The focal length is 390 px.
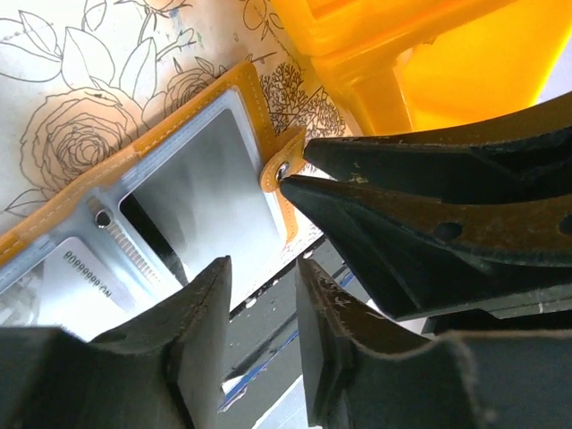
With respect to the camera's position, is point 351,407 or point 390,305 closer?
point 351,407

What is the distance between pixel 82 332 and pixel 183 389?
9.2 centimetres

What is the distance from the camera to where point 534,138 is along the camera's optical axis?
0.413ft

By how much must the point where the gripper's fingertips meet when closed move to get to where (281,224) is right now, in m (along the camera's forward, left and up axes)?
(0.055, -0.006, 0.015)

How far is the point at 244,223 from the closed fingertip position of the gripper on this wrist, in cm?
3.5

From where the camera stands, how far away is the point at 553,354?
0.107ft

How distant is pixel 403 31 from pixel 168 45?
0.252 ft

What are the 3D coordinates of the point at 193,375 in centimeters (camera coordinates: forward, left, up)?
(6.9, 1.7, -3.0)

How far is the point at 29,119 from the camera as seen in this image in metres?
0.101

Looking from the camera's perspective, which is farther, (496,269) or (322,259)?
(322,259)

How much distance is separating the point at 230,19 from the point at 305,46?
1.21 inches

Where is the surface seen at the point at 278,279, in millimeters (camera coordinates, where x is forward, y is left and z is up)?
(233, 5, -39)

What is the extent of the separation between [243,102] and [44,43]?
70mm

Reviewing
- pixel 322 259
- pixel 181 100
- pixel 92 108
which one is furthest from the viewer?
pixel 322 259

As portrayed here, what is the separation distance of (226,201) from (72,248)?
0.206 ft

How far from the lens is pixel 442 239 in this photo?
0.119 metres

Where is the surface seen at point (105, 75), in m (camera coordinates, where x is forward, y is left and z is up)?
(0.112, 0.054, 0.041)

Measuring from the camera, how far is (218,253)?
0.171 meters

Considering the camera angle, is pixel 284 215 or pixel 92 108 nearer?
pixel 92 108

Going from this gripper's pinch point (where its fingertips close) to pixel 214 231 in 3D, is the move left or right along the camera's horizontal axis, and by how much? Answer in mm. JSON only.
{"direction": "left", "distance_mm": 22}

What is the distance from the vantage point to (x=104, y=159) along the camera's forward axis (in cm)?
12.2

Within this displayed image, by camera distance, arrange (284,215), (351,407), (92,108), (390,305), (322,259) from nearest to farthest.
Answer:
(351,407) < (92,108) < (390,305) < (284,215) < (322,259)

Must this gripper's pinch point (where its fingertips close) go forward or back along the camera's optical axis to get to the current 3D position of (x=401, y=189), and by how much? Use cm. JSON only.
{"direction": "forward", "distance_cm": 2.4}

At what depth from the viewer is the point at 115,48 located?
112mm

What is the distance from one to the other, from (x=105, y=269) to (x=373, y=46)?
0.387ft

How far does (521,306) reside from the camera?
11.5cm

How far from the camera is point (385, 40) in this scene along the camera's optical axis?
5.06 inches
